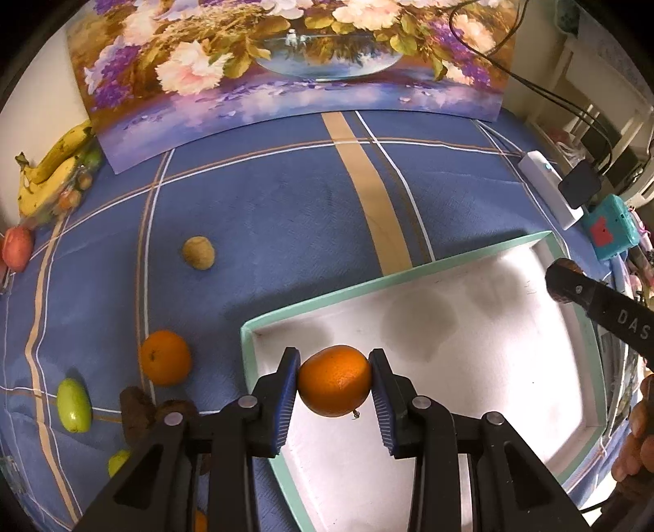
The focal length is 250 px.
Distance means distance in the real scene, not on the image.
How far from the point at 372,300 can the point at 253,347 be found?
8.4cm

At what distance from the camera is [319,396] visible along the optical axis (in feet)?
0.30

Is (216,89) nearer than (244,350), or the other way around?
(244,350)

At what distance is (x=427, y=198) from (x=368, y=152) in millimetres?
75

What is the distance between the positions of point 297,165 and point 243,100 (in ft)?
0.40

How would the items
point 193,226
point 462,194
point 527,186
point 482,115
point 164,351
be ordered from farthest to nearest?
1. point 482,115
2. point 527,186
3. point 462,194
4. point 193,226
5. point 164,351

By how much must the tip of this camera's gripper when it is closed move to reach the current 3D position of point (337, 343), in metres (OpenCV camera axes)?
(0.005, 0.001, 0.030)

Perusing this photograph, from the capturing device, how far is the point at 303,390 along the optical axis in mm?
97

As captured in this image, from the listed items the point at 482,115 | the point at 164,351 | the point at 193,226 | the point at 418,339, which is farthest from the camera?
the point at 482,115

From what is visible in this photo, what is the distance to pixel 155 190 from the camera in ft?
0.67

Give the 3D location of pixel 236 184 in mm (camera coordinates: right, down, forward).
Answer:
(-85, -93, 203)

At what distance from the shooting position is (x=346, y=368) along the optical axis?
9.7 cm

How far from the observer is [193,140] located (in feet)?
0.77

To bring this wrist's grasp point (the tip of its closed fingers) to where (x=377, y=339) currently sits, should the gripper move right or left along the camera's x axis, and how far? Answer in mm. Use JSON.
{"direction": "right", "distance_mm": 32}

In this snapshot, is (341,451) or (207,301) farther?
(207,301)

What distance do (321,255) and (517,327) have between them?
175 mm

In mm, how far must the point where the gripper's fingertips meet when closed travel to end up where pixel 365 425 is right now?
59

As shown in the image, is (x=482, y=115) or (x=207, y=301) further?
(x=482, y=115)

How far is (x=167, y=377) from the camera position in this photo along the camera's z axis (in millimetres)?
128

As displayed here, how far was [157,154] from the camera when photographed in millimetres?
227

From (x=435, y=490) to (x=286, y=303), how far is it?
14.5cm

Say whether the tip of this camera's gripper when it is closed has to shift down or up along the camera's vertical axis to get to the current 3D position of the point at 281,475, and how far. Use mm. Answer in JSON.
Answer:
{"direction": "down", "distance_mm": 71}

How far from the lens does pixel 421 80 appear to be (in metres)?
0.23

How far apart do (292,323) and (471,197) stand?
20.5 centimetres

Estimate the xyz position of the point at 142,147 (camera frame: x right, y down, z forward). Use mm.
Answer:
(-235, -175, 211)

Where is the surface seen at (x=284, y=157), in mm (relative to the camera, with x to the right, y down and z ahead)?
(-44, -125, 216)

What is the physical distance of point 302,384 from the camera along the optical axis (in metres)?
0.10
